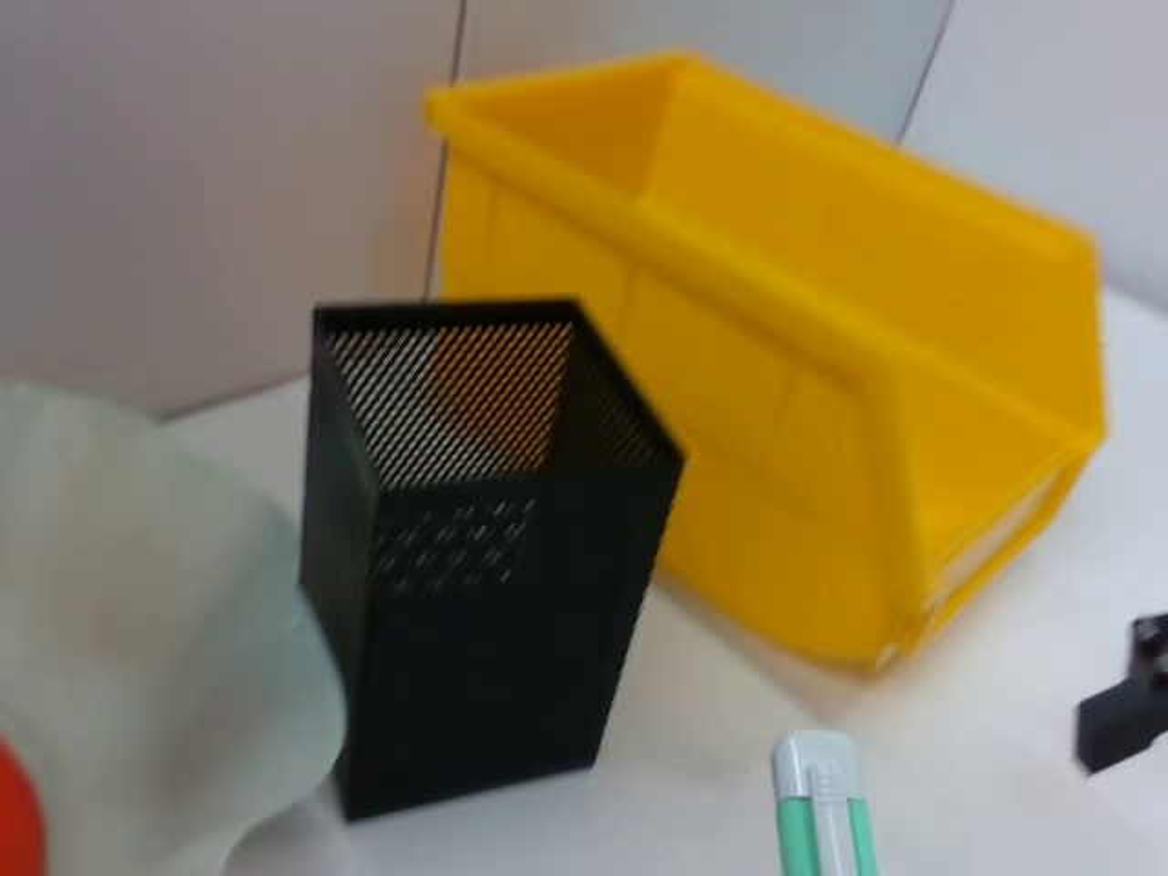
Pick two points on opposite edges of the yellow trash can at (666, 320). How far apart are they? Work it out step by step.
Physical span ≈ 23.6 cm
Endpoints: (446, 221), (1064, 499)
Span in the image = sqrt((1064 - 446)^2 + (499 - 221)^2) = 678 px
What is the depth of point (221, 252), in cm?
37.7
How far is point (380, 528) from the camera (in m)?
0.228
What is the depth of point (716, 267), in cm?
31.0
